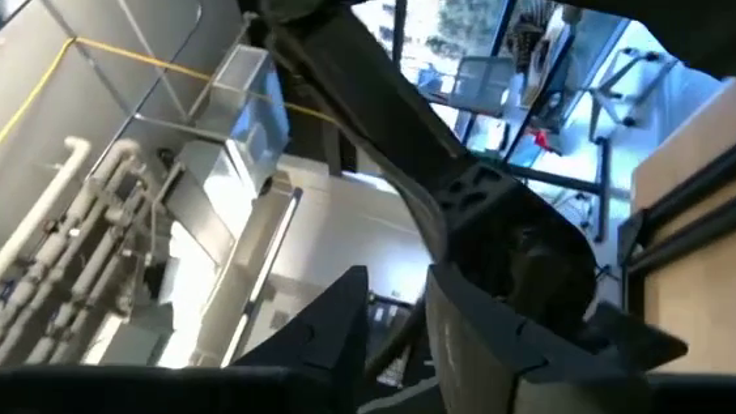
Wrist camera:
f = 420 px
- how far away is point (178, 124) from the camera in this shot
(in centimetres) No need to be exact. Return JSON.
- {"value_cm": 313}
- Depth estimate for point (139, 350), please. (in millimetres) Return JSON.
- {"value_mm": 2913}
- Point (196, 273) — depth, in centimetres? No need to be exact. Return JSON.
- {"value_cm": 328}
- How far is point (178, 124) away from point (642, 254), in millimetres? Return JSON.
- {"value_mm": 3203}
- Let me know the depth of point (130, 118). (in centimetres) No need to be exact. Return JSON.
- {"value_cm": 270}
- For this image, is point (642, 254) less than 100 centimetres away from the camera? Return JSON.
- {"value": true}
